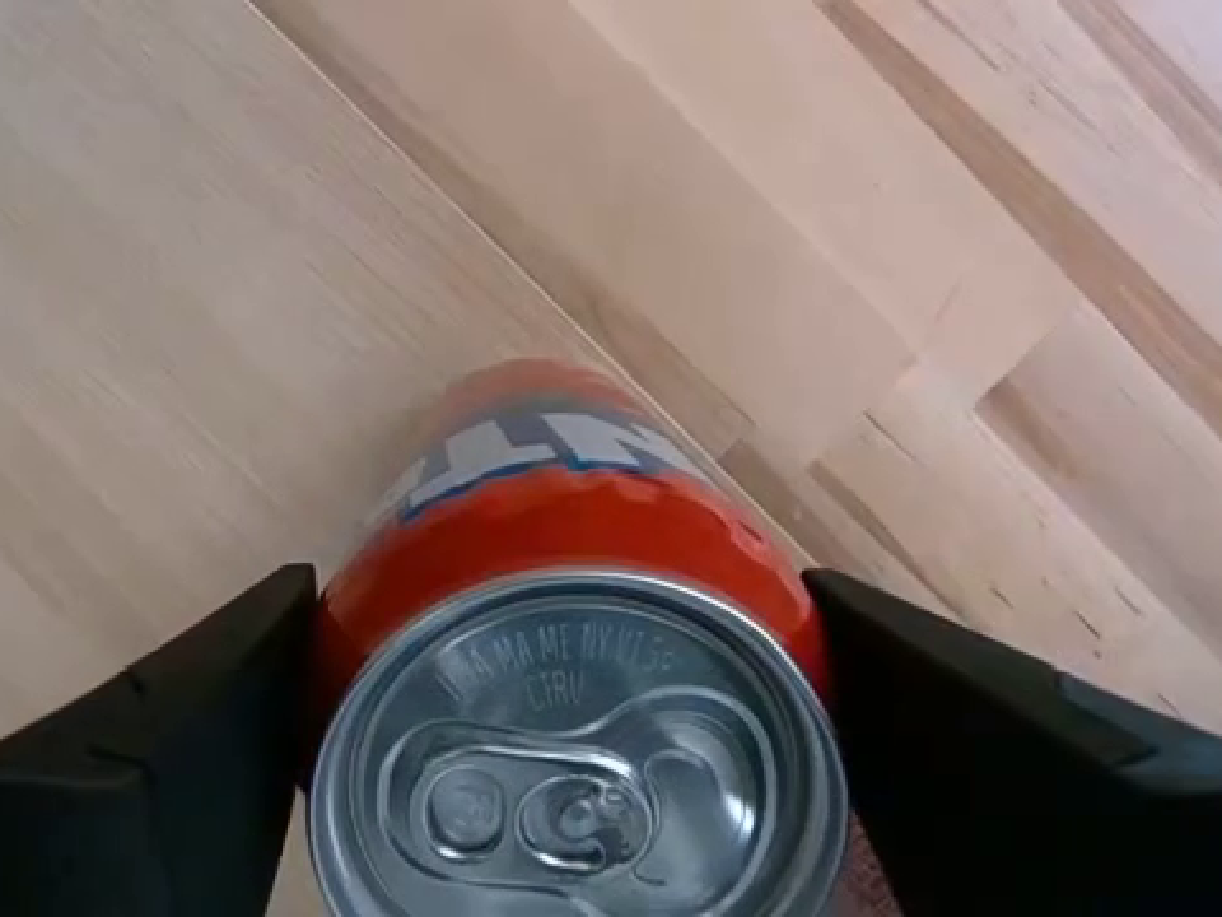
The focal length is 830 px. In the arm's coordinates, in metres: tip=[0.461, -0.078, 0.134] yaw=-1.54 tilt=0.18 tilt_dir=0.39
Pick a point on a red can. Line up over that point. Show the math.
Red can: at (579, 755)
Spot straight below the gripper: (582, 598)
Error right in the picture ~ -0.001 m
Error up in the picture ~ -0.006 m
Picture right, in the arm's axes = (cos(yaw), sin(yaw)) = (cos(-1.54), sin(-1.54)) = (0.031, -1.000)
Picture up, in the arm's axes = (-sin(yaw), cos(yaw)) = (1.000, 0.031)
Move = error right * picture right + error up * picture up = -0.001 * (0.031, -1.000) + (-0.006) * (1.000, 0.031) = (-0.006, 0.001) m
Goal = tip + move = (0.461, -0.078) + (-0.006, 0.001) = (0.455, -0.077) m
Length of the move = sqrt((-0.006)**2 + 0.001**2) = 0.006 m
Already lined up (within 0.02 m)? 0.006 < 0.02, so yes
